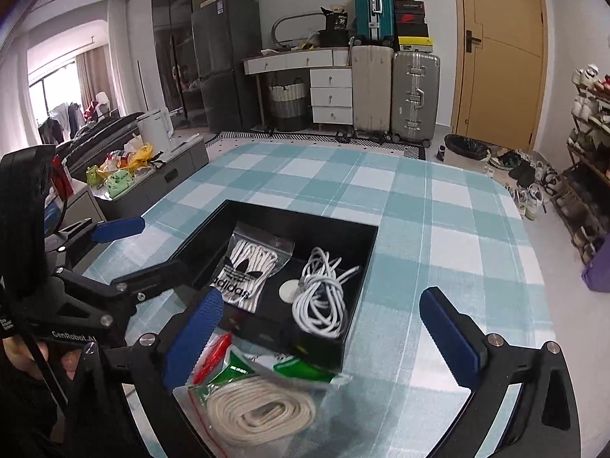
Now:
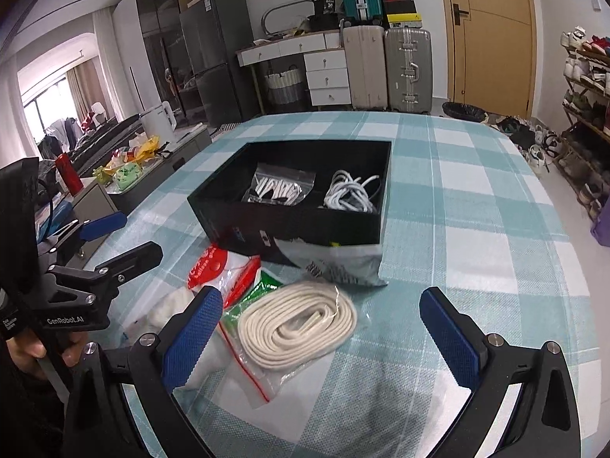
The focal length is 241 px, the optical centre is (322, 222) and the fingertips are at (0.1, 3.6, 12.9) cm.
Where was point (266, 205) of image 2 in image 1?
[233, 307]
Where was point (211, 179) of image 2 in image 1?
[183, 248]
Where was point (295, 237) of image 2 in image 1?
[263, 332]
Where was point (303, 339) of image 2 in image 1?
[264, 428]
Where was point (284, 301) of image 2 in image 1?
[248, 393]
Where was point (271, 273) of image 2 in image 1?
[240, 353]
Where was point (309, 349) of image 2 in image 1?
[269, 436]
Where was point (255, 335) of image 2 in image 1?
[222, 417]
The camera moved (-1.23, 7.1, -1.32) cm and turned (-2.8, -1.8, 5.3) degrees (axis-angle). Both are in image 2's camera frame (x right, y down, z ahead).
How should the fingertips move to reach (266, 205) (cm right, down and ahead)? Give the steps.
Match in image 1: (233, 307)
Lens distortion: too large to triangulate
Depth by eye ≈ 17.6 cm
Right of the camera = (x − centre x) × depth ÷ focal length = (266 − 322) × 17.6 ÷ 241 = -4.1 cm
Down from the camera = (y − centre y) × depth ÷ focal length = (205 − 222) × 17.6 ÷ 241 = -1.2 cm
Offset = (right, down, depth) − fingertips = (-4.1, -1.2, 17.6) − (0.1, 3.6, 12.9) = (-4.2, -4.8, 4.7) cm
Between the fingers? no
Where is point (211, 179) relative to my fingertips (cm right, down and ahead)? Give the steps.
Match in image 1: (183, 248)
Lens distortion: too large to triangulate
Depth by eye ≈ 22.9 cm
Right of the camera ≈ -11.5 cm
Down from the camera ≈ -4.4 cm
Offset = (right, down, depth) − fingertips = (-11.5, -4.4, 22.9) − (0.1, 3.6, 12.9) = (-11.6, -8.0, 10.0) cm
Between the fingers? no
